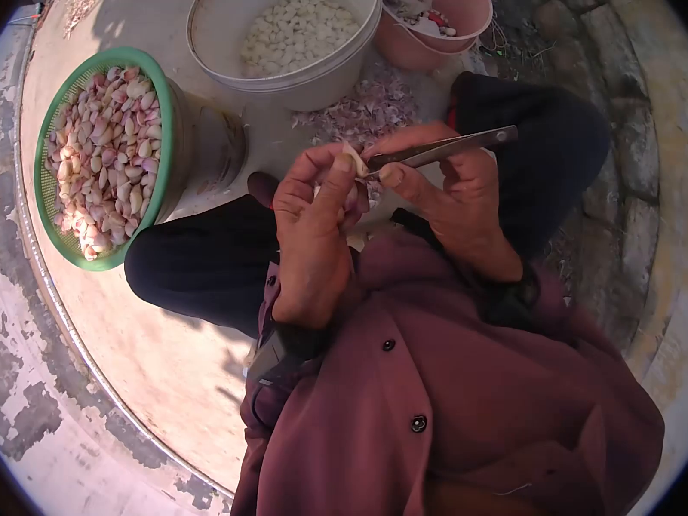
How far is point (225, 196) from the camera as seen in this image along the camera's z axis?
2.265ft

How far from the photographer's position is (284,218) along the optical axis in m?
0.203

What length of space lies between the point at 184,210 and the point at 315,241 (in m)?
0.697

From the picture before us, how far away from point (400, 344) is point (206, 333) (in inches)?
35.97

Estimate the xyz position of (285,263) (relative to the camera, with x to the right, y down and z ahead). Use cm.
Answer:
(-4.6, 0.5, 20.4)

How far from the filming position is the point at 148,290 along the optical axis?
287 mm

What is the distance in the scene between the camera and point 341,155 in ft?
0.620

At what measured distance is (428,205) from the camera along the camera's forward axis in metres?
0.175

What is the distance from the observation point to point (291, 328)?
19.9 cm

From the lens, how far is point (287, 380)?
251mm

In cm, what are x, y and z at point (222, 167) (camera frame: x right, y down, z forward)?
(-27.8, -20.3, 53.0)

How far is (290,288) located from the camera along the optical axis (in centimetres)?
20.4

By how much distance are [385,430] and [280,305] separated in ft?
0.427

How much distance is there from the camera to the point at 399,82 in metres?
0.562

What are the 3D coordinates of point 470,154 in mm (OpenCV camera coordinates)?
(84, -68, 150)
